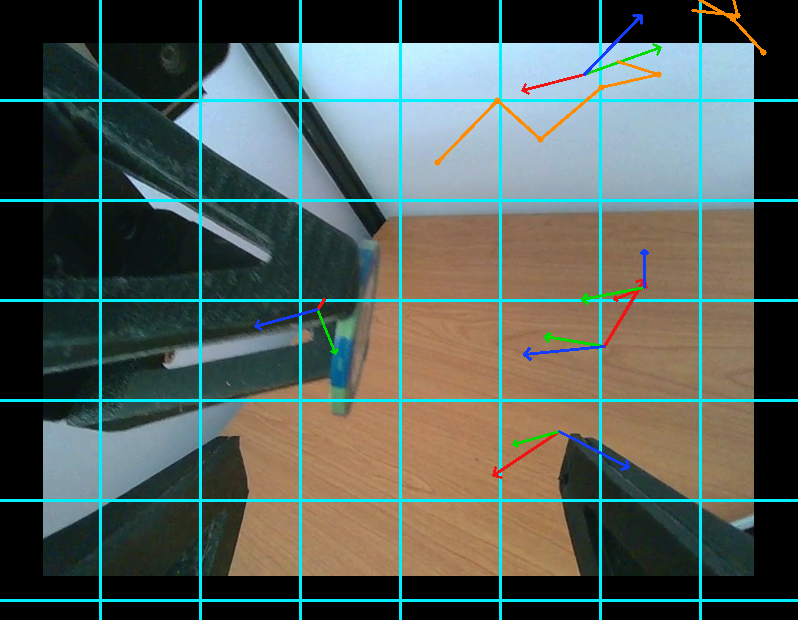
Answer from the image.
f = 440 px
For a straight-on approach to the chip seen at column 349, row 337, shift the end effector 0.010 meters to the left and 0.033 meters up.
